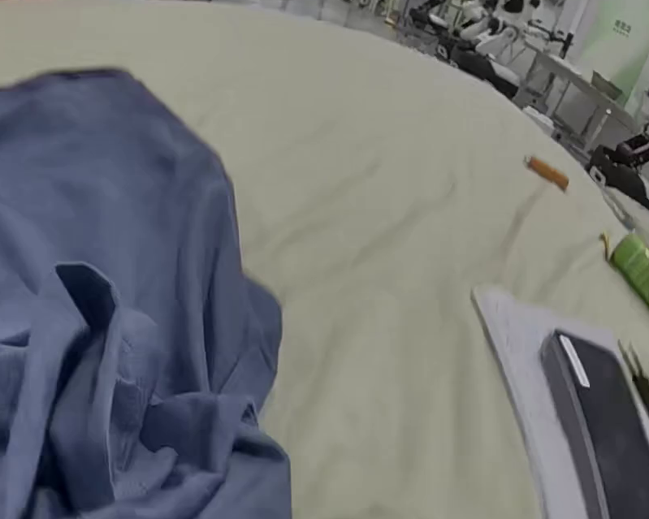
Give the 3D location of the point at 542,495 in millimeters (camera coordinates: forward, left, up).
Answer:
(209, -123, -107)

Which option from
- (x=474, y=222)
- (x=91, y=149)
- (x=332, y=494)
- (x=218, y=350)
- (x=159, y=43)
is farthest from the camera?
(x=159, y=43)

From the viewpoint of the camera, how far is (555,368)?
27.9 centimetres

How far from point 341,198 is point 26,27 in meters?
0.56

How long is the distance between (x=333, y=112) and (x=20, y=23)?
0.50 metres

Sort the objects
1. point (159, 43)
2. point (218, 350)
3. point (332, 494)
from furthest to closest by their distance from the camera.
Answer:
point (159, 43)
point (218, 350)
point (332, 494)

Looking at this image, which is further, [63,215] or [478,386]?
[478,386]

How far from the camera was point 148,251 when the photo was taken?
0.20 metres

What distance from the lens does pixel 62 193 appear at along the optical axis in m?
0.20

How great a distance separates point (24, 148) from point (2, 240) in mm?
82

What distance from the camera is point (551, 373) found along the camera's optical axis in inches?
10.98

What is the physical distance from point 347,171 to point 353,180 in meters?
0.01

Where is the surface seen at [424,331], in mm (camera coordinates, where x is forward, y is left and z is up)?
(262, -57, -38)

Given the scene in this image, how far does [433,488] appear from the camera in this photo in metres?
0.19

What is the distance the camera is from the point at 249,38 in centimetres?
66.2

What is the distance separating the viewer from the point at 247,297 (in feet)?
0.75

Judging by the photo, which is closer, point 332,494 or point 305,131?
point 332,494

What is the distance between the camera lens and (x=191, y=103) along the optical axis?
15.74 inches

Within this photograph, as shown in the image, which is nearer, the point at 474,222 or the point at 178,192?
the point at 178,192

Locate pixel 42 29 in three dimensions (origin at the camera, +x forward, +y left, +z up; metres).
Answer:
(0.540, 0.351, 0.359)

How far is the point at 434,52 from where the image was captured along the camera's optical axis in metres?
5.94

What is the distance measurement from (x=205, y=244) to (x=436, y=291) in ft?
0.48

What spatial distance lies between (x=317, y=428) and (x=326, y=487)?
2.7 centimetres
